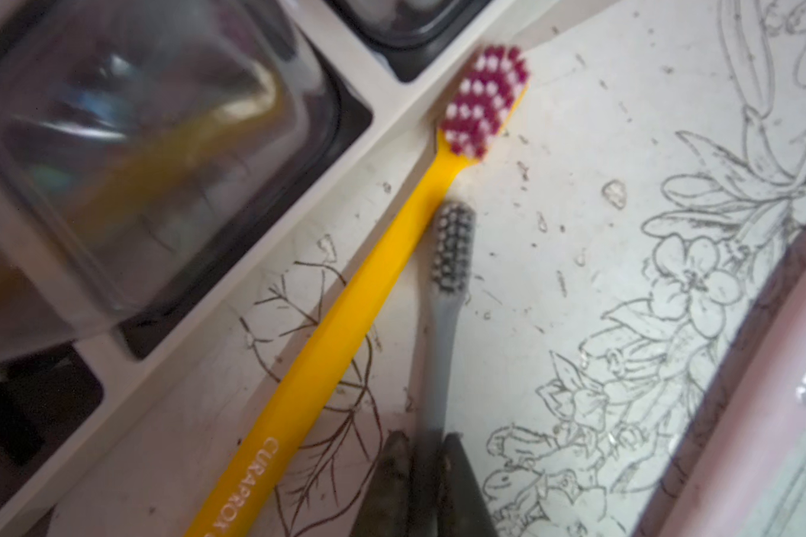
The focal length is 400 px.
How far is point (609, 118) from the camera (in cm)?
9.6
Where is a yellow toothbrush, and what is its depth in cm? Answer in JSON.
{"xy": [490, 91], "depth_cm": 8.3}
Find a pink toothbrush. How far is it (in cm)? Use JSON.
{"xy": [798, 369], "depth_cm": 9.2}
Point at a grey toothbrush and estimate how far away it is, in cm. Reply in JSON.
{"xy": [455, 219], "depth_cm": 9.1}
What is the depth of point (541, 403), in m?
0.096
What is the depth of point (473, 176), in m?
0.097
